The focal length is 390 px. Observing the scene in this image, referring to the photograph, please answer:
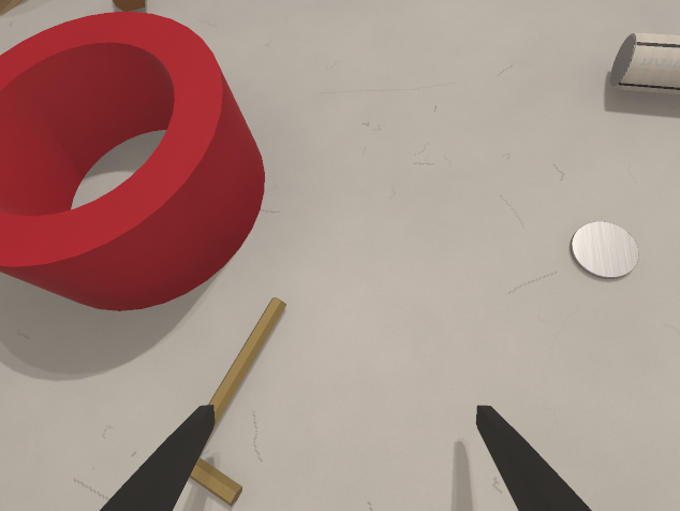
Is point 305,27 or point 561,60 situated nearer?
point 561,60

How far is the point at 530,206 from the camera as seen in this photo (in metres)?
0.16

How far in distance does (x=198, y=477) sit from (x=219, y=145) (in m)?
0.11

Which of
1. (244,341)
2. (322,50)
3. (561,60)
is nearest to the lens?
(244,341)

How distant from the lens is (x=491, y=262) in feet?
0.49

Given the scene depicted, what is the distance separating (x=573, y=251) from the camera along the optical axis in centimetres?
14.6

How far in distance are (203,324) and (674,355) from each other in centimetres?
16.7

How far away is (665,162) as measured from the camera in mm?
158

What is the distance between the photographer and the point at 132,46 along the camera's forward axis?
153 millimetres

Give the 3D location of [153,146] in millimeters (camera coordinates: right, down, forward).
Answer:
(-91, -53, 195)

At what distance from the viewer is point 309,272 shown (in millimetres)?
158

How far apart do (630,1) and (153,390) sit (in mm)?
278

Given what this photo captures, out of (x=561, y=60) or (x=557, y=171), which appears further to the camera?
(x=561, y=60)

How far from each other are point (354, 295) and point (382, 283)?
0.039 ft

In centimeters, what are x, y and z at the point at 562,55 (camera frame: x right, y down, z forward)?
(10.4, -9.3, 18.7)

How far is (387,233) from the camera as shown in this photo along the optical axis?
16.0 cm

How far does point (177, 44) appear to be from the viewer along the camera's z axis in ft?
0.49
